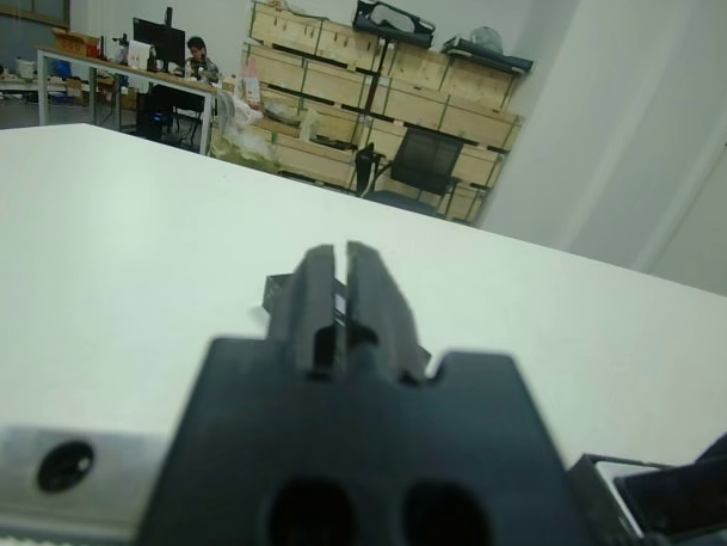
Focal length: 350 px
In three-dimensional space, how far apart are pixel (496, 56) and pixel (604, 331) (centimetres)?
Around 293.3 centimetres.
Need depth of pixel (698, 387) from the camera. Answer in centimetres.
Around 33.6 centimetres.
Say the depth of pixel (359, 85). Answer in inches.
Around 111.6 inches.
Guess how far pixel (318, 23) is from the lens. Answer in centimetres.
Around 265.2 centimetres.
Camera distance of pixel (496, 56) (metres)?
Around 2.705 metres.
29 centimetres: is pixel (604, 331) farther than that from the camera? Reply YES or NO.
YES.
